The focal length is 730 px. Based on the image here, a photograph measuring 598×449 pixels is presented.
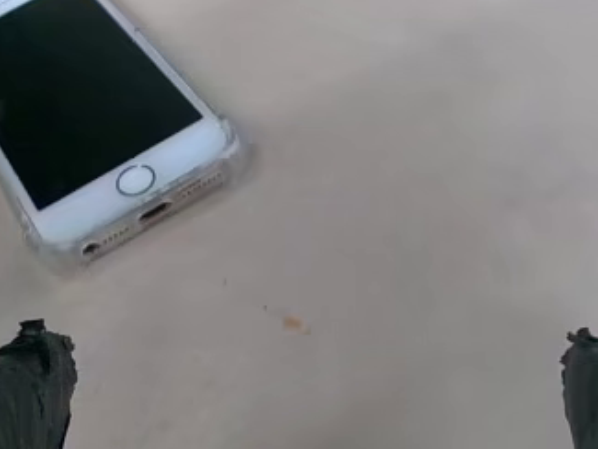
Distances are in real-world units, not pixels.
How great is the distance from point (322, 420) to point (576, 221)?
7.1 centimetres

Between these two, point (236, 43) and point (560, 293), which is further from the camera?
point (236, 43)

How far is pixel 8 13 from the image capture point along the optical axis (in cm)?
24.2

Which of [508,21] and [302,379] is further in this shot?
[508,21]

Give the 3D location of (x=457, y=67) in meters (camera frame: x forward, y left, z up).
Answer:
(0.199, -0.041, 0.041)

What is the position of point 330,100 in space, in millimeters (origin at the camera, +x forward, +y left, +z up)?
(199, -8, 33)

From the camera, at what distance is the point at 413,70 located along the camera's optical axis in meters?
0.201

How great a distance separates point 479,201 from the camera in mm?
171

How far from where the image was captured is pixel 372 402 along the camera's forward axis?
14.3 centimetres

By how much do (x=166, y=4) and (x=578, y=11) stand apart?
0.398 feet

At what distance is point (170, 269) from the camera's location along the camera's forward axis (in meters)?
0.174

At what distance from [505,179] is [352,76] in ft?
0.175

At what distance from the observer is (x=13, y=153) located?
0.202m

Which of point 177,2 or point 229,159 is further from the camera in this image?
point 177,2

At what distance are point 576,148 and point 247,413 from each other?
0.321 feet

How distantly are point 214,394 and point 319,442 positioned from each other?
0.026 m

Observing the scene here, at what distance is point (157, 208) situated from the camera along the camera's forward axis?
185 mm

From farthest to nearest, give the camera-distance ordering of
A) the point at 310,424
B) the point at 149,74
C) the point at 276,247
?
1. the point at 149,74
2. the point at 276,247
3. the point at 310,424

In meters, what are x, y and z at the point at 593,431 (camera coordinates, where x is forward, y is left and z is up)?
(0.094, -0.038, -0.027)

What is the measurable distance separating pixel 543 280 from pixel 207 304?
0.240 ft

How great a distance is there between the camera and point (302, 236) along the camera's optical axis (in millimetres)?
175

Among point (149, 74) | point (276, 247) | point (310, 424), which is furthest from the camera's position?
point (149, 74)

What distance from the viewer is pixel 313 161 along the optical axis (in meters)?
0.187
